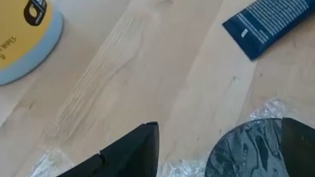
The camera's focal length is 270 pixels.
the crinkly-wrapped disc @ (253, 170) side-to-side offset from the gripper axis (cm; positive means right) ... 2.1
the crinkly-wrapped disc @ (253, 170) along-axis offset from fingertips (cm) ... 1.7
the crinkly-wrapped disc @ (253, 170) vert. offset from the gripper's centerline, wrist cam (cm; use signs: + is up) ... -3.4
